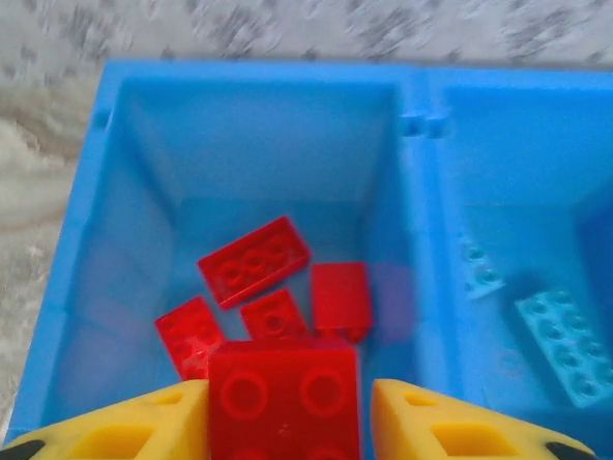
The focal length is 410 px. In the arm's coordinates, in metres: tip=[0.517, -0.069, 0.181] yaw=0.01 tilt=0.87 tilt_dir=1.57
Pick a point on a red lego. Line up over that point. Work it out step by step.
Red lego: at (282, 415)
Spot straight below the gripper: (292, 402)
Error right in the picture ≈ -0.002 m
Error up in the picture ≈ -0.003 m
Picture right, in the arm's axes = (cos(yaw), sin(yaw)) = (cos(0.01), sin(0.01)) = (1.000, 0.010)
Picture up, in the arm's axes = (-sin(yaw), cos(yaw)) = (-0.010, 1.000)
Move = error right × picture right + error up × picture up = -0.002 × (1.000, 0.010) + (-0.003) × (-0.010, 1.000) = (-0.002, -0.003) m
New position = tip + move = (0.517, -0.069) + (-0.002, -0.003) = (0.515, -0.072) m
Distance to move = √((-0.002)² + (-0.003)²) = 0.004 m
Lined up already (within 0.02 m)? 0.004 < 0.02, so yes
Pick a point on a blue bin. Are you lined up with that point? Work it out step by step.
Blue bin: at (411, 238)
Spot straight below the gripper: (292, 402)
Error right in the picture ≈ 0.049 m
Error up in the picture ≈ 0.065 m
Picture right, in the arm's axes = (cos(yaw), sin(yaw)) = (cos(0.01), sin(0.01)) = (1.000, 0.010)
Picture up, in the arm's axes = (-sin(yaw), cos(yaw)) = (-0.010, 1.000)
Move = error right × picture right + error up × picture up = 0.049 × (1.000, 0.010) + 0.065 × (-0.010, 1.000) = (0.048, 0.065) m
New position = tip + move = (0.517, -0.069) + (0.048, 0.065) = (0.565, -0.004) m
Distance to move = √(0.048² + 0.065²) = 0.081 m
Lined up (within 0.02 m)? 0.081 ≥ 0.02, so no
